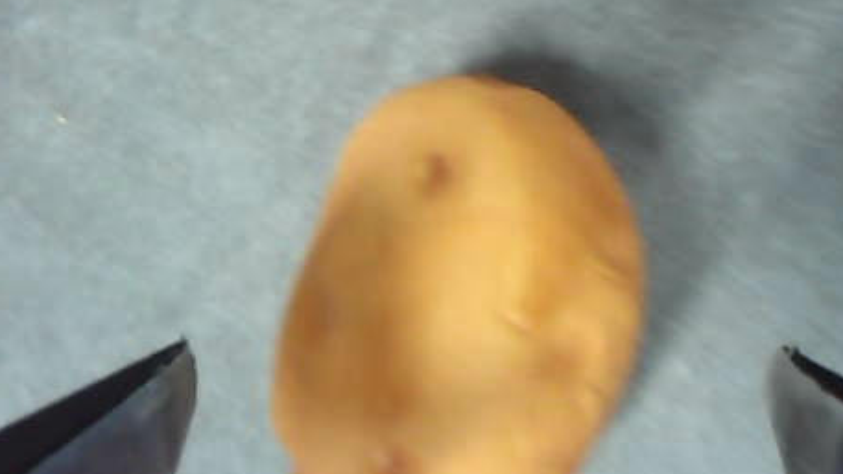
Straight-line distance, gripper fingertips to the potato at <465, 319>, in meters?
The distance separating the potato at <465, 319> from the fingertips is 0.01 meters.
